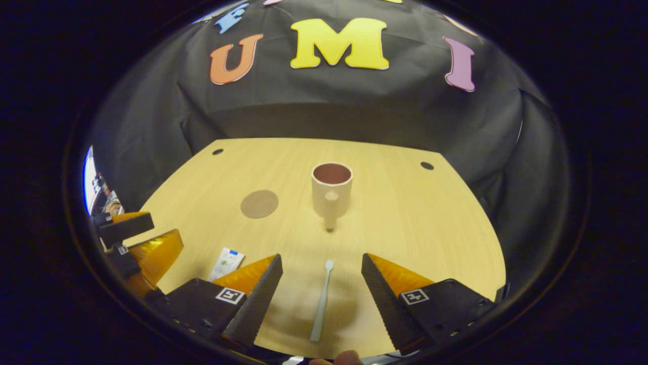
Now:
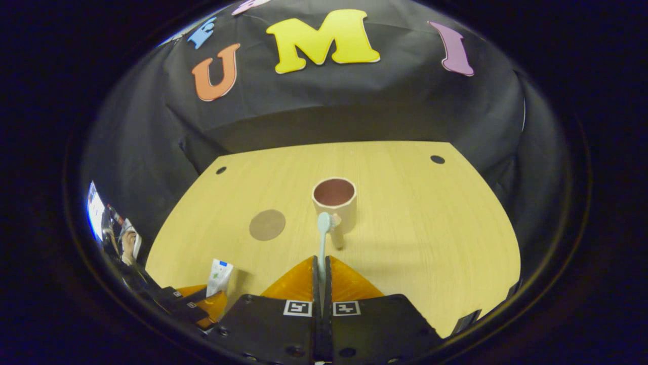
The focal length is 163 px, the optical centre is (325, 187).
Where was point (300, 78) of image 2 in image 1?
[312, 75]
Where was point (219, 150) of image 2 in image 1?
[218, 133]
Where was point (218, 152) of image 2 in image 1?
[217, 135]
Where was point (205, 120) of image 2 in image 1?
[211, 102]
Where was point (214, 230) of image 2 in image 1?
[203, 206]
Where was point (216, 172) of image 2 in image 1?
[213, 153]
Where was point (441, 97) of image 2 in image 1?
[439, 109]
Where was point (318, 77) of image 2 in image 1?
[329, 76]
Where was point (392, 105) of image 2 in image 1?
[391, 111]
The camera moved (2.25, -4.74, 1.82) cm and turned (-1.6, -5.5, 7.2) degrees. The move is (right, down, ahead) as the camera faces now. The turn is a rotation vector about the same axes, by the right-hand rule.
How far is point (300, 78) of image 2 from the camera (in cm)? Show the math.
Match in image 1: (312, 75)
Lens distortion: too large to triangulate
Estimated depth ≈ 41.8 cm
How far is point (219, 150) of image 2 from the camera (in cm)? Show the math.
Match in image 1: (218, 133)
Lens distortion: too large to triangulate
Estimated depth ≈ 68.4 cm
